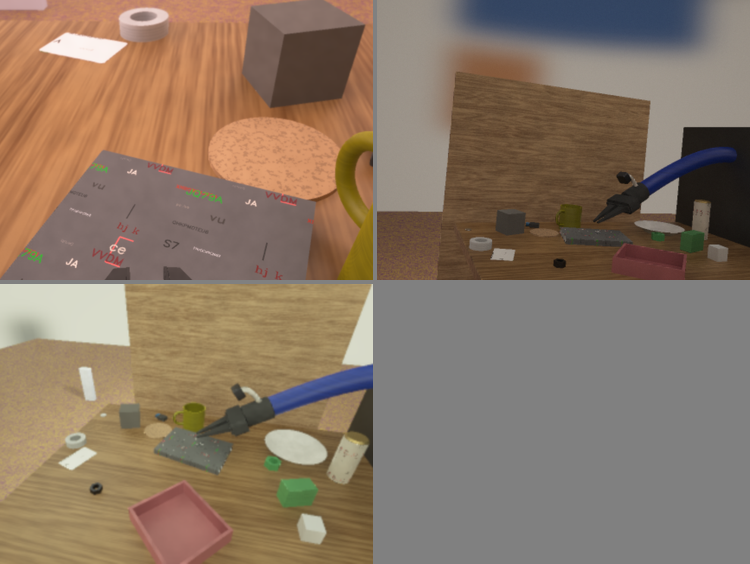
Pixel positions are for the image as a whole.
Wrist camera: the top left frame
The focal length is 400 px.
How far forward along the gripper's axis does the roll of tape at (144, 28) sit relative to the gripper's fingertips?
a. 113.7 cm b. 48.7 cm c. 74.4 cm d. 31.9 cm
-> d
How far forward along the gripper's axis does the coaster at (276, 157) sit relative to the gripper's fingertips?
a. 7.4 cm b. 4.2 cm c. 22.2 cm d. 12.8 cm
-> d
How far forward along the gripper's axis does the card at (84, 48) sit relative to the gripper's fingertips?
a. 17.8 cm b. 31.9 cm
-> b
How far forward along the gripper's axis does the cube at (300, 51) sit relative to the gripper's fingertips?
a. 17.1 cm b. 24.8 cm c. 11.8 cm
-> a
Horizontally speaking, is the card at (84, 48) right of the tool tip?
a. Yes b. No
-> b
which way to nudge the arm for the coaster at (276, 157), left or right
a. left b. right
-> b
